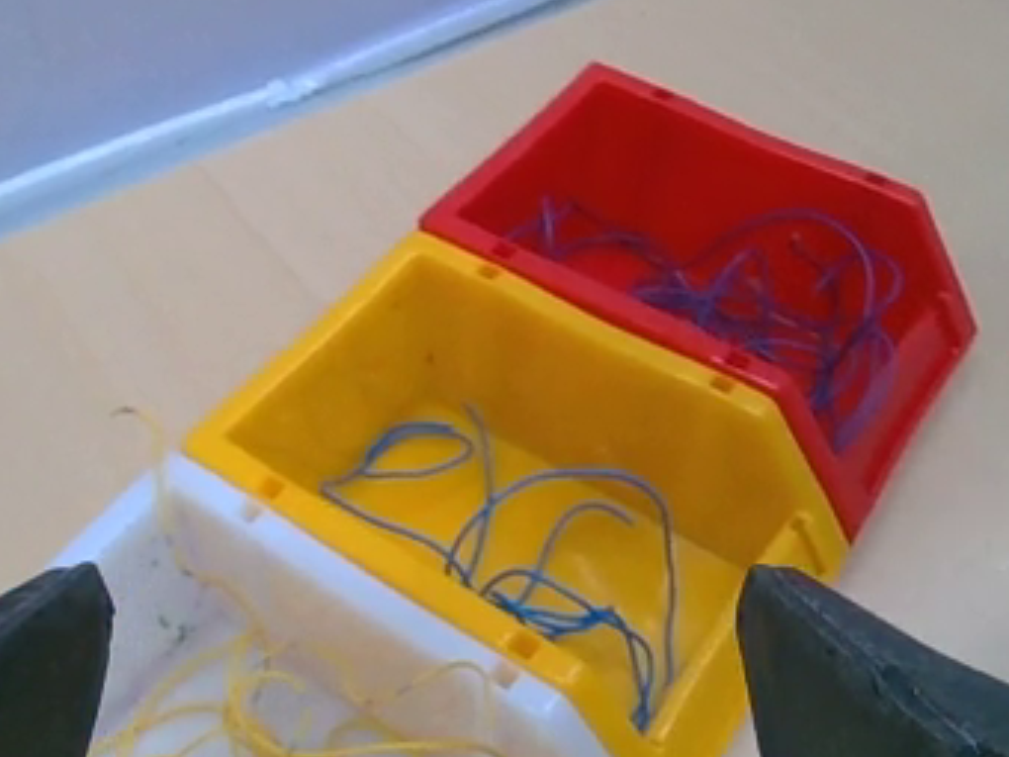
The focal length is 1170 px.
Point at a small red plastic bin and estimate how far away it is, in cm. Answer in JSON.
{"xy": [752, 253], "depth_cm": 47.2}
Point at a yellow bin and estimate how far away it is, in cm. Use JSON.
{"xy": [437, 339], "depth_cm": 42.3}
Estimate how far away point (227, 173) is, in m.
0.54
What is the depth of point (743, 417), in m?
0.37
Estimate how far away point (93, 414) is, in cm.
45.6
